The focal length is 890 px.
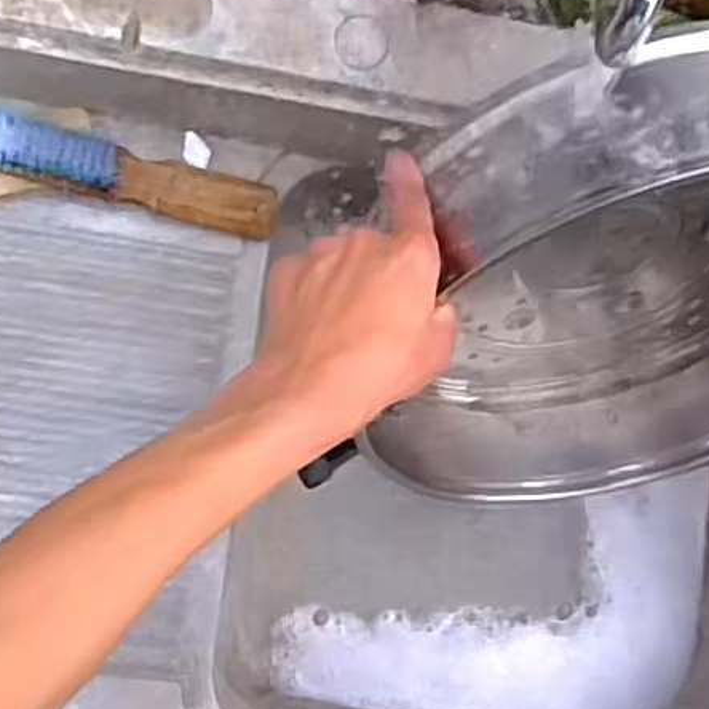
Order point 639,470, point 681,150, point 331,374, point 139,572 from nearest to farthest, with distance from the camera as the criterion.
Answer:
point 139,572
point 331,374
point 681,150
point 639,470

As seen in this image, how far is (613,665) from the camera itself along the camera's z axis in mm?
788

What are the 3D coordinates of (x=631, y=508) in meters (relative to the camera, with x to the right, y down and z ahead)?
(0.248, 0.140, 0.808)

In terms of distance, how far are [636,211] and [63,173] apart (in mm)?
389

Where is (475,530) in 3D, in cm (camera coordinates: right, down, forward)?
(10.5, 15.7, 78.1)

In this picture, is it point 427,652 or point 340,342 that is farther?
point 427,652

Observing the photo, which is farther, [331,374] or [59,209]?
[59,209]

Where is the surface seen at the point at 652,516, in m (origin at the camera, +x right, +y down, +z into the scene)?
(0.267, 0.148, 0.809)

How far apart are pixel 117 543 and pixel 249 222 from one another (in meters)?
0.415

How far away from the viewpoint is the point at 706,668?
78.0 cm

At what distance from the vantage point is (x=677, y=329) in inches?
27.49

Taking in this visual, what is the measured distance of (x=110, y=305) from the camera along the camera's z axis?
65.1cm

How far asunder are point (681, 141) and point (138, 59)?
0.355 m

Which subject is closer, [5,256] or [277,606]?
[5,256]

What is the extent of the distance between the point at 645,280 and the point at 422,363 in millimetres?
303

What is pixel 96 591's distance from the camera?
0.290m

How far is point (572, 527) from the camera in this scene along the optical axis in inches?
31.35

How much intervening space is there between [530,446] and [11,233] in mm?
434

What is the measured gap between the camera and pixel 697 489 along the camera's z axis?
2.681ft

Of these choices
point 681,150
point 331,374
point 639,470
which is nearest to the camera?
point 331,374

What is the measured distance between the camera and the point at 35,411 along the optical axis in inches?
24.25

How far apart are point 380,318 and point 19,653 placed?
0.203 meters

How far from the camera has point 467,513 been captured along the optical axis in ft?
2.561
